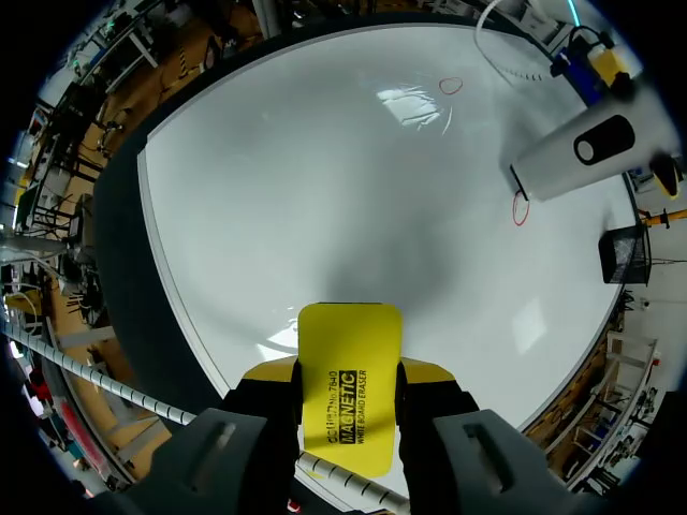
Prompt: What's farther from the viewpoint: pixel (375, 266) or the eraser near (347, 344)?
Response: Pixel (375, 266)

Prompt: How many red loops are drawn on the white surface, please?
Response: There are two red loops drawn on the white surface.

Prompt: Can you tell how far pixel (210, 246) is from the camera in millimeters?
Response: Roughly 172 millimeters

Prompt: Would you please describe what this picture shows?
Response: A gripper holds a yellow magnetic whiteboard eraser in front of a white board with small red marks, with a cluttered workspace in the background.

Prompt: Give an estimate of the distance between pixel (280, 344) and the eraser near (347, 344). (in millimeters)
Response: Roughly 100 millimeters

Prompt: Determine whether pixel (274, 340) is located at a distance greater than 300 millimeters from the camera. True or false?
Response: False

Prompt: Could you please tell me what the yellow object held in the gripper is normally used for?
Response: Wiping a whiteboard clean

